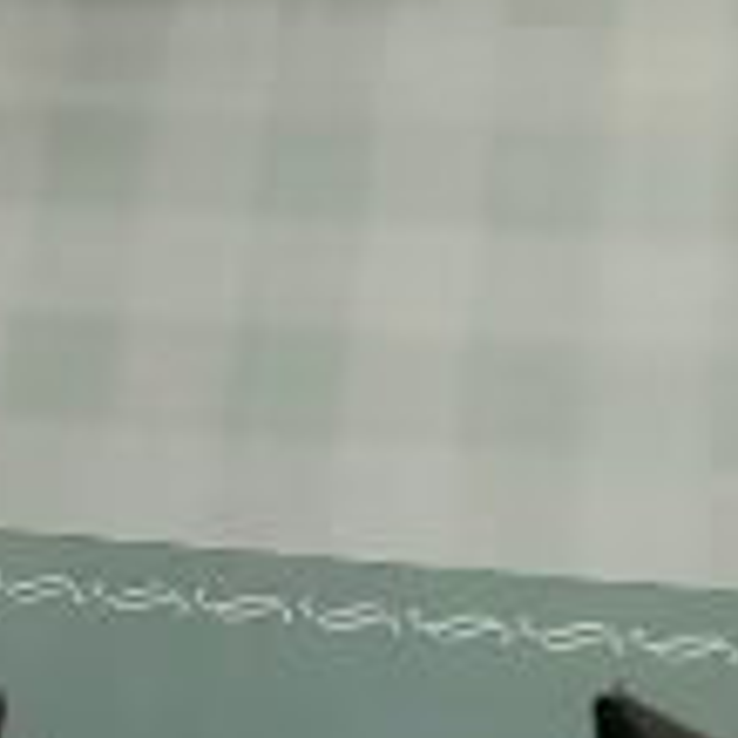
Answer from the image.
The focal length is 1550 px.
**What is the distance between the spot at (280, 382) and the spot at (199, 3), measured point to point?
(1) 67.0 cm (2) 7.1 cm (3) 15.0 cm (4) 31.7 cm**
3

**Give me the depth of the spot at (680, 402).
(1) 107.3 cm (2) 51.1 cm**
2

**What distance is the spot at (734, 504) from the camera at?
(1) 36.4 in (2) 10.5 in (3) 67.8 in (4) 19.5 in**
4

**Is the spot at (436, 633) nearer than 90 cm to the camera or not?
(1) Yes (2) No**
1

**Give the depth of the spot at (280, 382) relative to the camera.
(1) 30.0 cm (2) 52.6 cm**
2

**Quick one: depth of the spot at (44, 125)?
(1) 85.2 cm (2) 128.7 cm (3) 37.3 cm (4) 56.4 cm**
4

